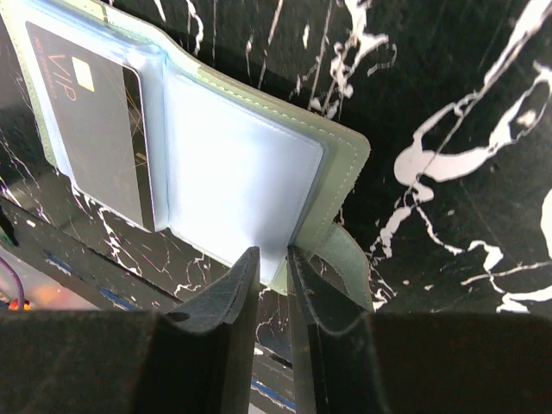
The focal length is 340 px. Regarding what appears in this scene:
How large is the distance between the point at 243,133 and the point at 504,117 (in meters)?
0.074

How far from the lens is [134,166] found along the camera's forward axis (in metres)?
0.145

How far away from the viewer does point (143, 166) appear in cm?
14.2

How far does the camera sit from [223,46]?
0.350 ft

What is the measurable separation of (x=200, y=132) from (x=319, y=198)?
0.161 ft

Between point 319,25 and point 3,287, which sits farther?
point 3,287

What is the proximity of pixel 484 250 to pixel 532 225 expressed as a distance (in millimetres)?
16

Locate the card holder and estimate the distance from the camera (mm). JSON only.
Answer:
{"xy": [242, 173], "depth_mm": 125}

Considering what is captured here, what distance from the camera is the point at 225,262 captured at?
17.3 cm

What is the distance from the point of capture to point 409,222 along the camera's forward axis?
11.6 centimetres

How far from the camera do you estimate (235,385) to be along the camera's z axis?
0.212ft

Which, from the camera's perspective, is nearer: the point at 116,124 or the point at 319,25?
the point at 319,25

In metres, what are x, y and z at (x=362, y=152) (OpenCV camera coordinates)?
(0.025, -0.017, 0.100)

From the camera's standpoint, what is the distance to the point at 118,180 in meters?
0.157

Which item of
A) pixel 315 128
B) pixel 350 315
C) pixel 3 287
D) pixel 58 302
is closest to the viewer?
pixel 350 315

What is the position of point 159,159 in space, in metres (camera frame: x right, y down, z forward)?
(-0.049, -0.021, 0.140)

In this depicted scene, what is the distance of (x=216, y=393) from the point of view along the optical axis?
0.057 metres

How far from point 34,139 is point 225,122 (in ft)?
0.511
